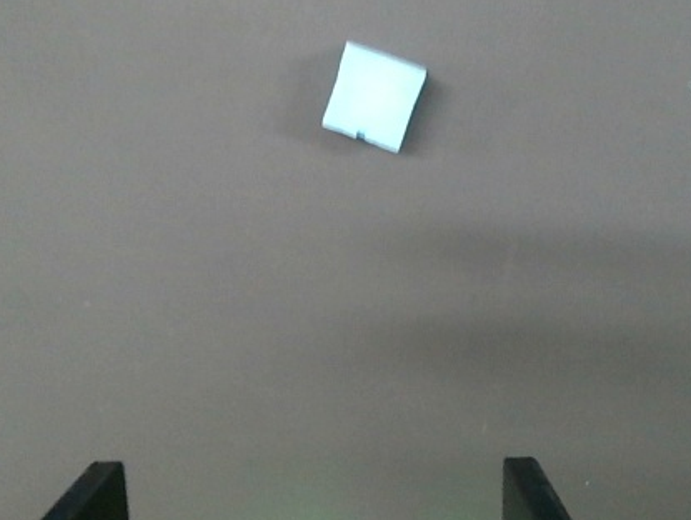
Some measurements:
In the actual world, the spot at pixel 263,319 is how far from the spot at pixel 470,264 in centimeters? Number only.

19.2

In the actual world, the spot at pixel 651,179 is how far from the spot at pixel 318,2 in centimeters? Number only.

30.4

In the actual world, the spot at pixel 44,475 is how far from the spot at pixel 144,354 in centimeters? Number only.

18.9

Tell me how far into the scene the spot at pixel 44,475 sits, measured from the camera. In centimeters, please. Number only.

67.0

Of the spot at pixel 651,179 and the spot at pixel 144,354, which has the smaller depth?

spot at pixel 651,179

